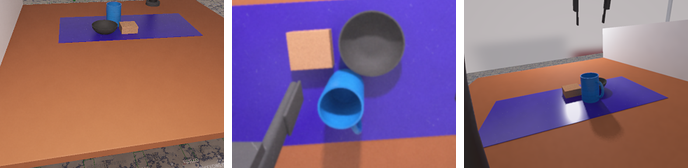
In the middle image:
Prompt: What is the depth value of the box at column 310, row 49?
Response: about 415 mm

Prompt: What is the depth value of the bowl at column 371, row 43?
Response: about 430 mm

Prompt: What is the depth value of the mug at column 342, row 101?
Response: about 475 mm

Prompt: What is the depth value of point column 379, row 50?
Response: about 433 mm

Prompt: What is the depth value of point column 428, row 4?
Response: about 399 mm

Prompt: What is the depth value of point column 396, row 163?
Response: about 517 mm

Prompt: How far from the mug at column 342, row 101 is the box at column 310, row 49?
Response: about 131 mm

Prompt: Depth reading at point column 263, row 103?
Response: about 497 mm

